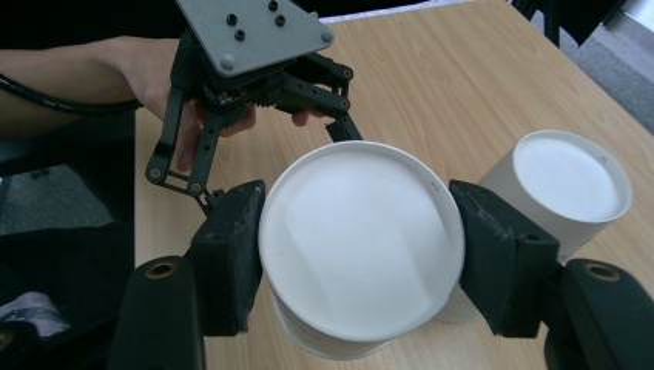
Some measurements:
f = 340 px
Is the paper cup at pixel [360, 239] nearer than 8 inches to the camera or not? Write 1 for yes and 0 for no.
1
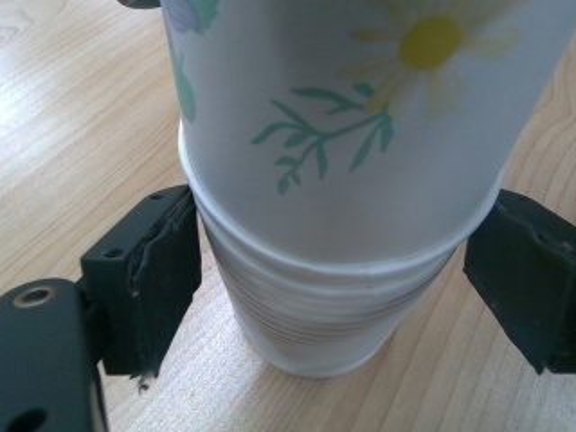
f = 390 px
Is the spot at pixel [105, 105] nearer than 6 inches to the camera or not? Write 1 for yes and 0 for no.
0
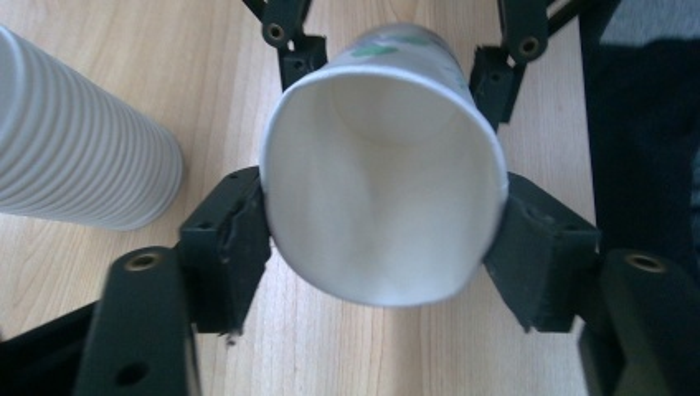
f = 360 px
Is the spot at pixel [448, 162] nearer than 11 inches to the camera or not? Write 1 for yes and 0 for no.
1
